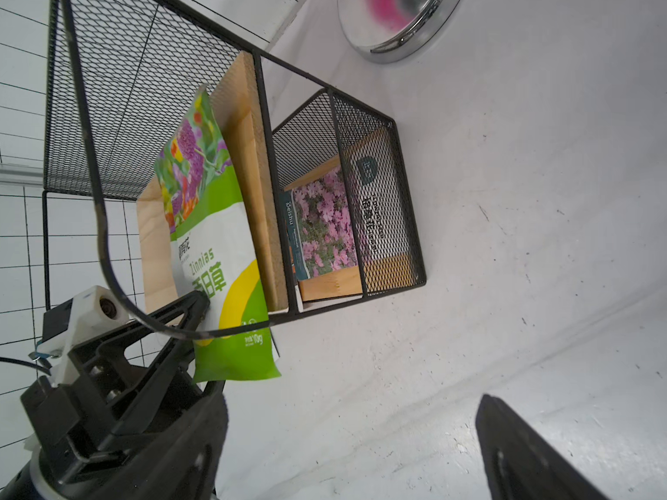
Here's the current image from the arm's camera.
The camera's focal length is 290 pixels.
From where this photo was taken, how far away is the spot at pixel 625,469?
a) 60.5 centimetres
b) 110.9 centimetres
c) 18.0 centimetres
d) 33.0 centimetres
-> c)
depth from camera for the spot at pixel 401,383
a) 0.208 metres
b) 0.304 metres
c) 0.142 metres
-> b)
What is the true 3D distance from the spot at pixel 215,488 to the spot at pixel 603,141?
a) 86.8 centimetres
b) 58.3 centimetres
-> a)
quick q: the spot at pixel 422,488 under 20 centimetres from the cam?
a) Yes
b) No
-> b)
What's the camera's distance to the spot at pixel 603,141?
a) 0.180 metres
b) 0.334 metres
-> a)
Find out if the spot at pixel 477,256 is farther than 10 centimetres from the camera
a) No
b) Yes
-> b)
